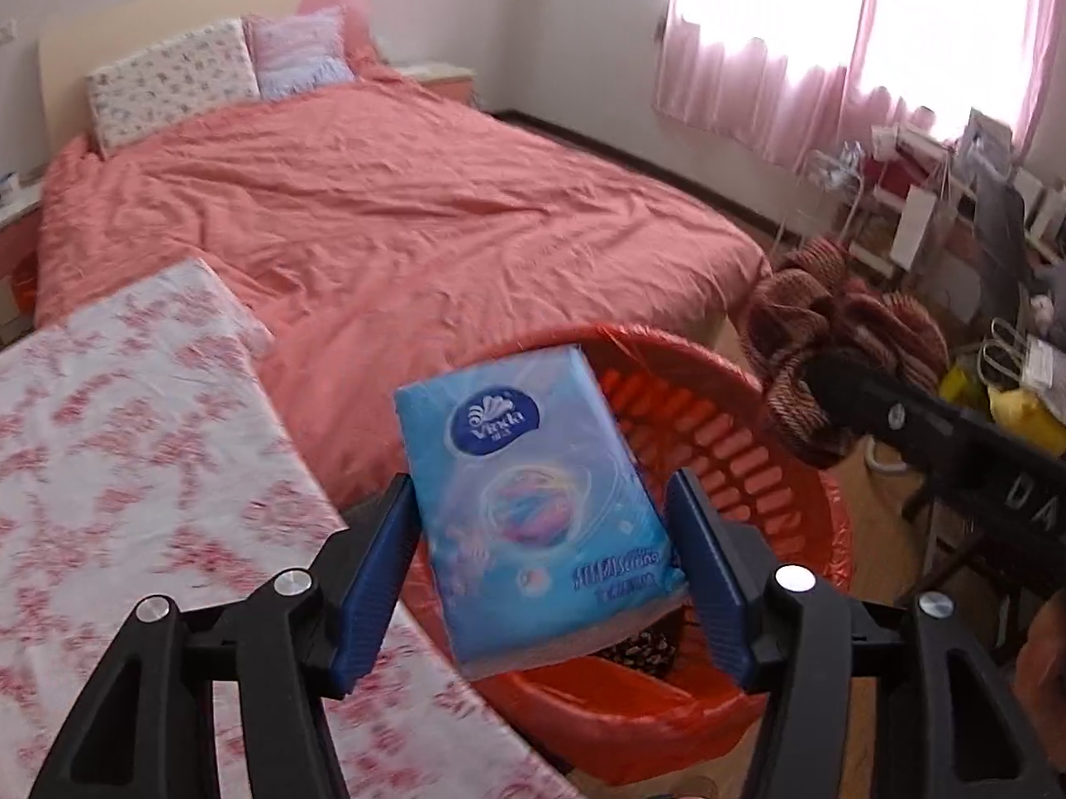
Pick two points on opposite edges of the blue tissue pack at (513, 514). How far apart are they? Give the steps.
Real size: about 4.8 cm
Endpoints: (425, 538), (640, 481)
Apparent size = sqrt((640 - 425)^2 + (538 - 481)^2) = 222 px
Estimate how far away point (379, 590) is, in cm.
8.2
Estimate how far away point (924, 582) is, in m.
0.812
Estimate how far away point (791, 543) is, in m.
0.307
